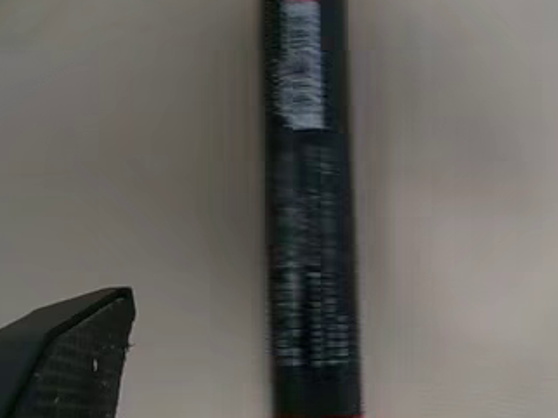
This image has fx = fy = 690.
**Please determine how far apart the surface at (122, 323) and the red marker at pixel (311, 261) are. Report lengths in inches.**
1.9

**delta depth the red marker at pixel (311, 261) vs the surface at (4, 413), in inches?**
2.8

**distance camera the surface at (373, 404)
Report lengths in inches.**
5.5

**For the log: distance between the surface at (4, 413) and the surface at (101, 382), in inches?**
0.9

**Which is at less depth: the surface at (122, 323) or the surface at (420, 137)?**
surface at (122, 323)

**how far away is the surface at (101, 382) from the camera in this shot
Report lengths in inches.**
3.4

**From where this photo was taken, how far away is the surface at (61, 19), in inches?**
5.9

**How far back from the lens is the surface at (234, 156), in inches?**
5.8

